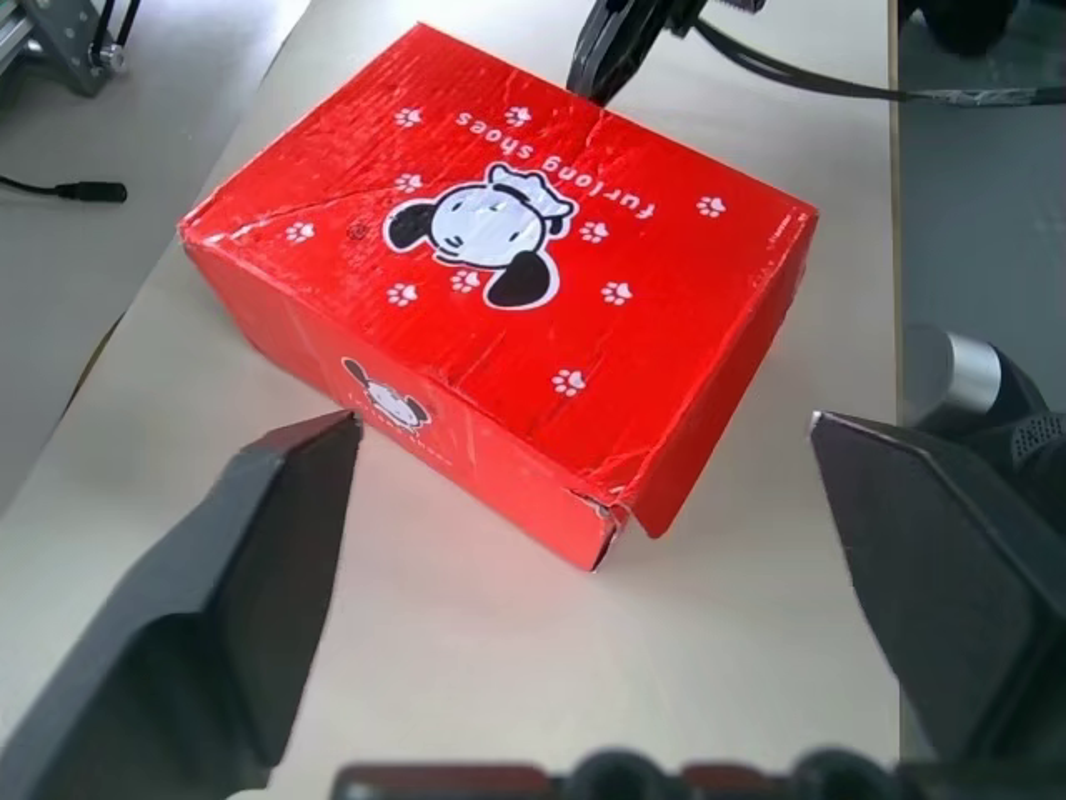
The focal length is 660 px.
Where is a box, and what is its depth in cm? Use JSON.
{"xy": [545, 292], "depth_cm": 22.7}
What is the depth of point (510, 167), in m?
0.25
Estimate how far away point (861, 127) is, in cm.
37.6
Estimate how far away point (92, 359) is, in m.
0.31
